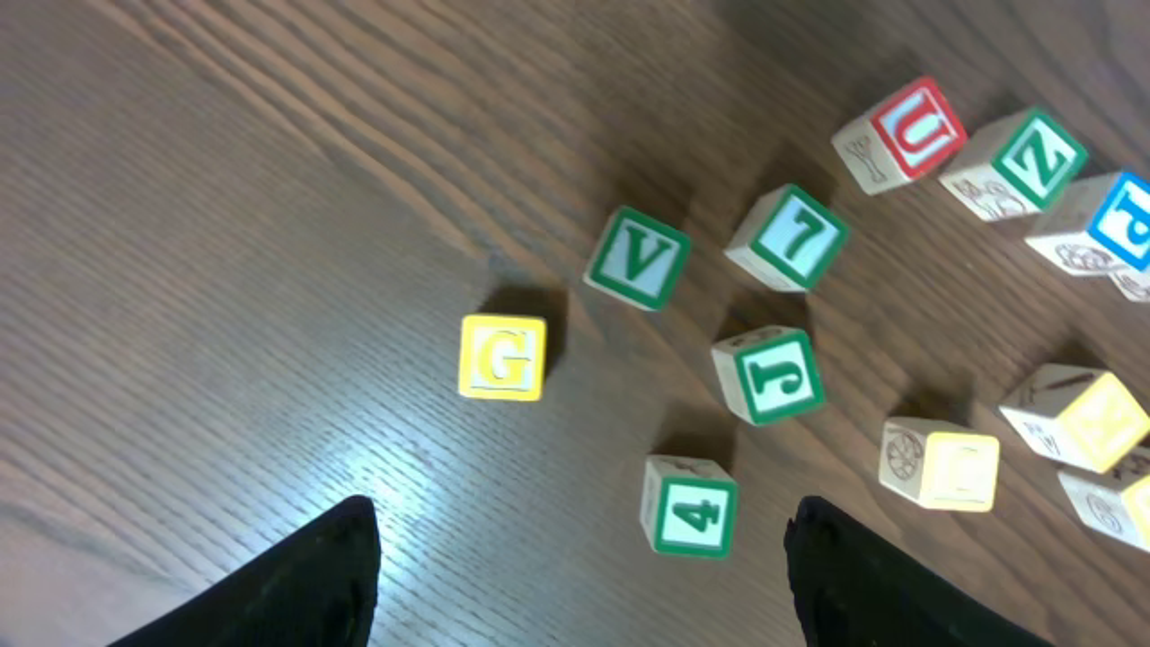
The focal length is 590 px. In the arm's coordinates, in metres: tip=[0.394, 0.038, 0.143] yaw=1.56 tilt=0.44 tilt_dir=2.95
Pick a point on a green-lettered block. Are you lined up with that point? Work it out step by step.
Green-lettered block: pixel (764, 360)
Spot straight below the gripper: (546, 397)
Error right in the image ≈ 0.081 m
Error up in the image ≈ 0.018 m
Image right, in the arm's axes = (cos(yaw), sin(yaw)) = (cos(1.56), sin(1.56)) = (0.011, 1.000)
Image up, in the arm's axes = (-sin(yaw), cos(yaw)) = (-1.000, 0.011)
Move = error right × image right + error up × image up = 0.081 × (0.011, 1.000) + 0.018 × (-1.000, 0.011) = (-0.017, 0.081) m
Target = tip + move = (0.394, 0.038) + (-0.017, 0.081) = (0.377, 0.119) m
Length of the move = √((-0.017)² + 0.081²) = 0.083 m
Lined up (within 0.02 m)? 0.083 ≥ 0.02, so no
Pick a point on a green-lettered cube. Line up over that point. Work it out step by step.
Green-lettered cube: pixel (689, 509)
Spot straight below the gripper: (546, 397)
Error right in the image ≈ 0.053 m
Error up in the image ≈ -0.039 m
Image right, in the arm's axes = (cos(yaw), sin(yaw)) = (cos(1.56), sin(1.56)) = (0.011, 1.000)
Image up, in the arm's axes = (-sin(yaw), cos(yaw)) = (-1.000, 0.011)
Move = error right × image right + error up × image up = 0.053 × (0.011, 1.000) + (-0.039) × (-1.000, 0.011) = (0.040, 0.053) m
Target = tip + move = (0.394, 0.038) + (0.040, 0.053) = (0.434, 0.091) m
Length of the move = √(0.040² + 0.053²) = 0.066 m
Already lined up (within 0.02 m)? 0.066 ≥ 0.02, so no
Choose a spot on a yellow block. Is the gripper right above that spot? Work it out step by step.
Yellow block: pixel (505, 340)
Spot straight below the gripper: (546, 397)
Error right in the image ≈ -0.016 m
Error up in the image ≈ 0.025 m
Image right, in the arm's axes = (cos(yaw), sin(yaw)) = (cos(1.56), sin(1.56)) = (0.011, 1.000)
Image up, in the arm's axes = (-sin(yaw), cos(yaw)) = (-1.000, 0.011)
Move = error right × image right + error up × image up = -0.016 × (0.011, 1.000) + 0.025 × (-1.000, 0.011) = (-0.025, -0.016) m
Target = tip + move = (0.394, 0.038) + (-0.025, -0.016) = (0.369, 0.022) m
Length of the move = √((-0.025)² + (-0.016)²) = 0.030 m
Lined up (within 0.02 m)? 0.030 ≥ 0.02, so no
